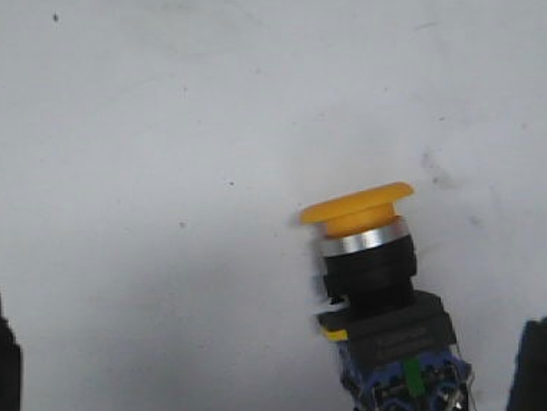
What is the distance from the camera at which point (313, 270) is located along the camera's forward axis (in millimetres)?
244

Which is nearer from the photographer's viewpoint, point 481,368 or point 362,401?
point 362,401

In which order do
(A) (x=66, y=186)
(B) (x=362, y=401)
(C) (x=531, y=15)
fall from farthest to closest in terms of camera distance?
(C) (x=531, y=15) → (A) (x=66, y=186) → (B) (x=362, y=401)

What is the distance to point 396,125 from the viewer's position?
0.253 m

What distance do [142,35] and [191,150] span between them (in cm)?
4.5

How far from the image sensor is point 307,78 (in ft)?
0.828

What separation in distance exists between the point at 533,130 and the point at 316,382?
4.73 inches

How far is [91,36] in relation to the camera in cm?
24.8

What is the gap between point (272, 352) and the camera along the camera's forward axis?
9.42 inches

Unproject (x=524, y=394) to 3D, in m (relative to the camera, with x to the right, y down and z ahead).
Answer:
(0.034, 0.026, 0.097)

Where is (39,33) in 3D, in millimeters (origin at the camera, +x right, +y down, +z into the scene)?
(-81, -60, 247)

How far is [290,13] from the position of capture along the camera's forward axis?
0.837ft

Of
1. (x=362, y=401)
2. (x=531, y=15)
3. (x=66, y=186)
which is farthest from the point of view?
(x=531, y=15)

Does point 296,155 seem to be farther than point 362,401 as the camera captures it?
Yes

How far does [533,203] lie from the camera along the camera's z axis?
25.4 centimetres

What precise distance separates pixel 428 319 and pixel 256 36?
11.6cm

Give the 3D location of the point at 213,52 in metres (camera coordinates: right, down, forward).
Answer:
(-0.022, -0.055, 0.251)

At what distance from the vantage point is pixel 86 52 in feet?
0.811

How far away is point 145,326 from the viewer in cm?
23.7

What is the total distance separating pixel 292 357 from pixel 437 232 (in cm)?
6.7

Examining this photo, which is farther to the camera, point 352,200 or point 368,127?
point 368,127

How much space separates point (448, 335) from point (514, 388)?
11.9 centimetres

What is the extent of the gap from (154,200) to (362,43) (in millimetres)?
94
